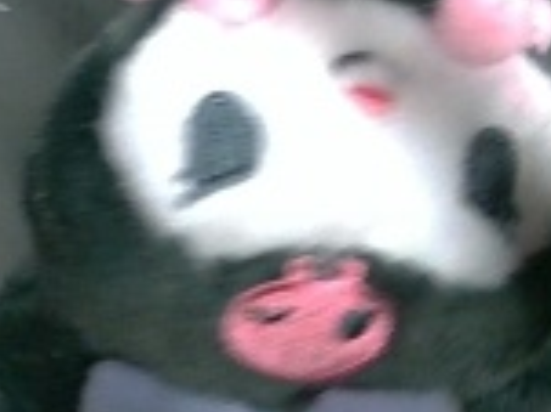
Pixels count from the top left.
Estimate depth: the plush toy at (315, 206). Measure in cm. Reply in plain English. Answer: About 7.7 cm from the camera.
What's the camera's distance to point (348, 100) (cm)? Reply in plain English. Answer: 7.7 cm.
Tell me the distance between the camera and point (472, 231). Measure in cm. Reply in plain English. Answer: Point (472, 231) sits about 8.0 cm away.
How far is it from the plush toy at (315, 206) over to point (348, 100) (cm)? Reply in plain English. Answer: Looks like 1.1 cm.
